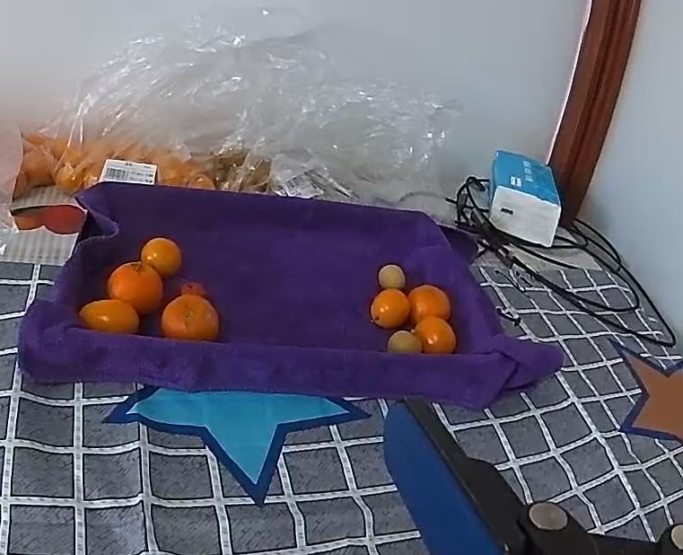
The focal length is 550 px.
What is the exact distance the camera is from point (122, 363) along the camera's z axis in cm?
33.8

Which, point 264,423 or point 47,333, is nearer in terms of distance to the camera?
point 47,333

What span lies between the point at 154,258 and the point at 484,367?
270 millimetres

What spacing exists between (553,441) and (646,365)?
0.19 metres

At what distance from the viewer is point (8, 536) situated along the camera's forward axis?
0.765 ft

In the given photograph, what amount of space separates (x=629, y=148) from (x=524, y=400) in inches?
18.82

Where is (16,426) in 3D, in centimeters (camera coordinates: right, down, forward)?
(-19.1, 9.4, 28.5)

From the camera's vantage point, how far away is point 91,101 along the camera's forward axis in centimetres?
51.0

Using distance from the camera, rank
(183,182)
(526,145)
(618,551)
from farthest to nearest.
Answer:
(526,145)
(183,182)
(618,551)

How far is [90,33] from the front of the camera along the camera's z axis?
515 millimetres

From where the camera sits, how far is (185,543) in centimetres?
26.8

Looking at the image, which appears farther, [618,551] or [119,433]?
[119,433]

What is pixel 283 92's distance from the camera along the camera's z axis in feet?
1.94

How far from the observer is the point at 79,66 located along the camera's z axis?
53.0 cm

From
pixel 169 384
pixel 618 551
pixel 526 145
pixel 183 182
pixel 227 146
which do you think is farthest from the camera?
pixel 526 145

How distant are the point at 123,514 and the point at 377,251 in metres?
0.35

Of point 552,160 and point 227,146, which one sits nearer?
point 227,146

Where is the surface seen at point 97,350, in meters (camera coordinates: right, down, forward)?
(-0.154, 0.049, 0.327)

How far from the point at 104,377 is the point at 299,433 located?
13.5 centimetres

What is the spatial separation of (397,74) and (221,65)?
233mm

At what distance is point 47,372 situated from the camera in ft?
1.05

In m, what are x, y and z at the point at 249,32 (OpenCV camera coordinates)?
(-0.092, -0.273, 0.571)

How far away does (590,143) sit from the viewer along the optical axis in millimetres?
768
